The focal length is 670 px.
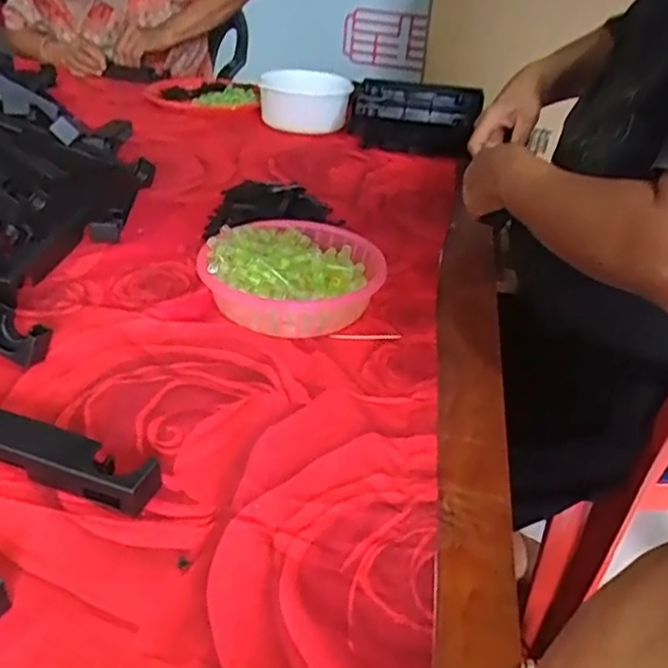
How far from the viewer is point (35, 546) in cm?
39.1

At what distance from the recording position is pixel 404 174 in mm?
984

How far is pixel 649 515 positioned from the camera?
30.26 inches

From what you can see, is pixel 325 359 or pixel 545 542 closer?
pixel 325 359

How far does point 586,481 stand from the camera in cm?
70.8

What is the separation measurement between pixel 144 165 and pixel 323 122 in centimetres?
41.8

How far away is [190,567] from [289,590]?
0.06m

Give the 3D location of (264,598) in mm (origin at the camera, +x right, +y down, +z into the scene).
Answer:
(-38, 145, 368)

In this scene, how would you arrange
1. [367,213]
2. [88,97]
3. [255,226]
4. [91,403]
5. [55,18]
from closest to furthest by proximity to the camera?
[91,403]
[255,226]
[367,213]
[88,97]
[55,18]

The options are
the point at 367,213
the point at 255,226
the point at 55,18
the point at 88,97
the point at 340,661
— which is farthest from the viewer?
the point at 55,18

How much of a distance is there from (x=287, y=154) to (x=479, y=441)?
634 mm

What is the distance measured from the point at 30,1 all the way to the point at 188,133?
0.55m

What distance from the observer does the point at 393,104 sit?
104.1 centimetres

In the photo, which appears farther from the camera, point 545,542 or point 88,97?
point 88,97

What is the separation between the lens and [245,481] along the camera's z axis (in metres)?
0.44

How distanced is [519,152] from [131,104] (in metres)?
0.73

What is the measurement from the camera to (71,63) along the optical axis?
126.9 cm

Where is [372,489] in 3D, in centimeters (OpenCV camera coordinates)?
(2.6, 10.3, 44.6)

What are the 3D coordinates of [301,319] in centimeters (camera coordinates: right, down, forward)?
(-2.8, -1.2, 57.1)

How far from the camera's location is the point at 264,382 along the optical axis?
1.726 feet

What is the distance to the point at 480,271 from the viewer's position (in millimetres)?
773

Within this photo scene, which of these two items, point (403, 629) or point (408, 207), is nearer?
point (403, 629)

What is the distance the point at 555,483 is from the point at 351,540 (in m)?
0.38
